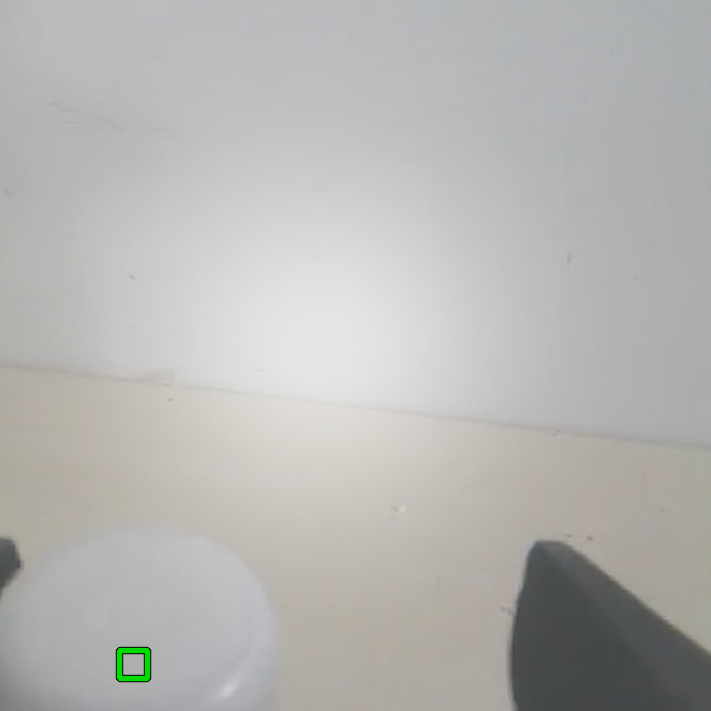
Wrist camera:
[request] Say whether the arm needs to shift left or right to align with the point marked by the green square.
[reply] Left
